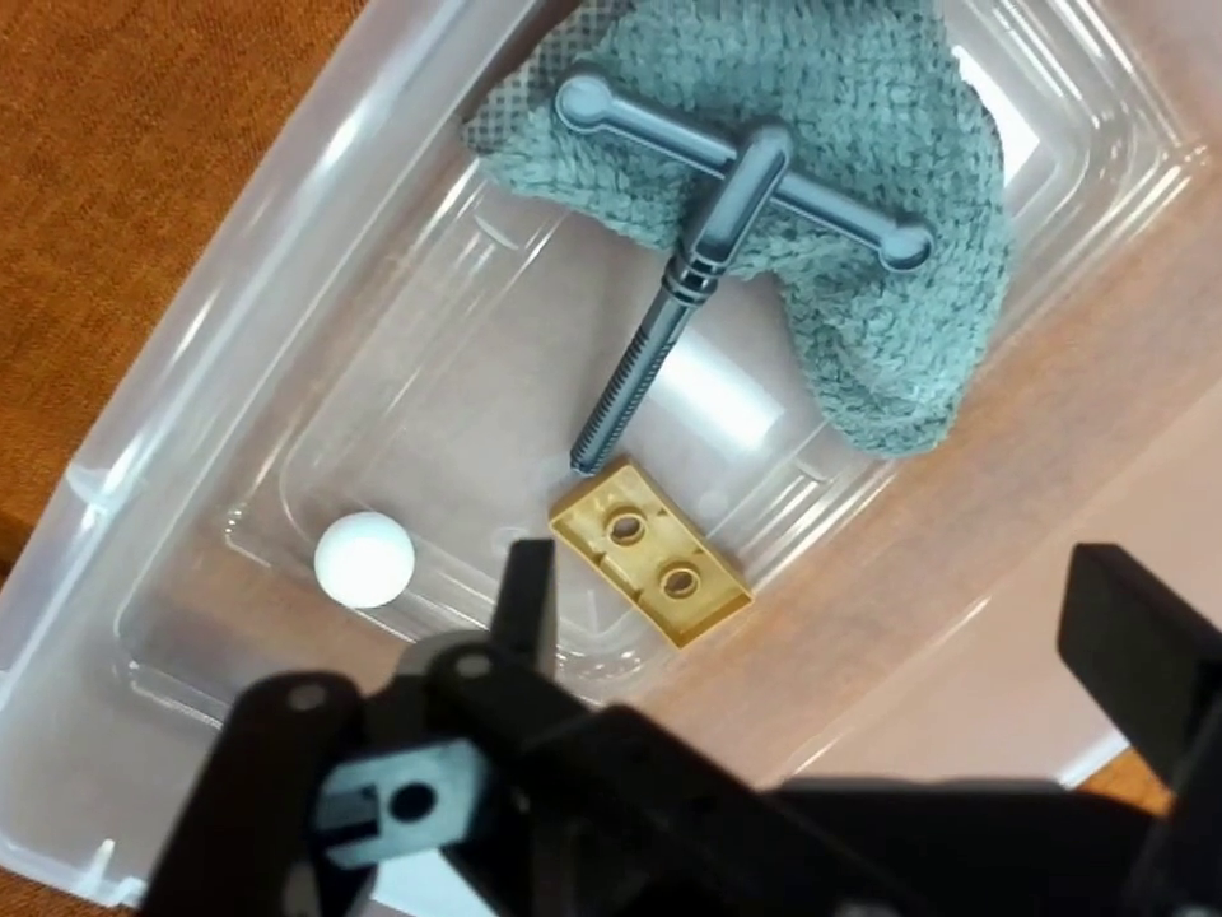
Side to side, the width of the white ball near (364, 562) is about 3.7 centimeters.
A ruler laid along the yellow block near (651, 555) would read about 7.9 centimeters.
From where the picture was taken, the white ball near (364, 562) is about 36.0 centimeters away.
